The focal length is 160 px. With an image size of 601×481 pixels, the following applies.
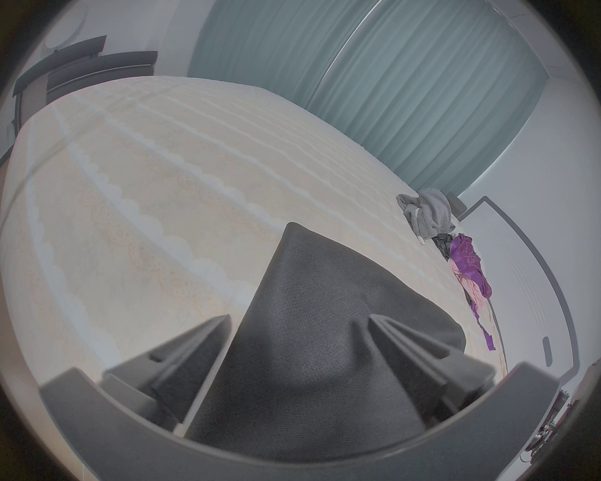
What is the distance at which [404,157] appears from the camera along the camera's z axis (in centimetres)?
120.5

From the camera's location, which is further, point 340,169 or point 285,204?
point 340,169

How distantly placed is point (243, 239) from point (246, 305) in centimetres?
5.3

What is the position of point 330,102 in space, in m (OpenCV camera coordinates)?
(0.260, -1.177, 1.106)

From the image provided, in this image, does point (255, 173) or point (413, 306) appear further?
point (255, 173)

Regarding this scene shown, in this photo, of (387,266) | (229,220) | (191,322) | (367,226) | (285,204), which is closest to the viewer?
(191,322)

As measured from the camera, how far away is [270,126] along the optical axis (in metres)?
0.33

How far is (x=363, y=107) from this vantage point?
1055 millimetres

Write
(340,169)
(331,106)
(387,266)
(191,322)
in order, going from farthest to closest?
1. (331,106)
2. (340,169)
3. (387,266)
4. (191,322)

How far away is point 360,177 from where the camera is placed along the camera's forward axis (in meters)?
0.41

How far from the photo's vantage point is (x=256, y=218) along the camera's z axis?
14.6 cm

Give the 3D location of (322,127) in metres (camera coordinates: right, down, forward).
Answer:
(0.110, -0.548, 0.683)

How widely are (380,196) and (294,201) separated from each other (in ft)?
1.01

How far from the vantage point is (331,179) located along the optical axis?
0.29m

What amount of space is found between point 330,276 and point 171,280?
0.11 metres

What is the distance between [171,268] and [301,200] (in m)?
0.15

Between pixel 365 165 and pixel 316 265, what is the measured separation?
1.951 feet

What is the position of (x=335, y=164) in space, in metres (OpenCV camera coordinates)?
(0.086, -0.183, 0.363)

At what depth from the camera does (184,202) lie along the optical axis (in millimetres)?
117

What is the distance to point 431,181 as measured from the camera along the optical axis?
4.122 ft

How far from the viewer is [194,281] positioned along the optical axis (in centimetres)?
9.0

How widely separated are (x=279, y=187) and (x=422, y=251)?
351 mm

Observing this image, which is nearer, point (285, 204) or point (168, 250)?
point (168, 250)
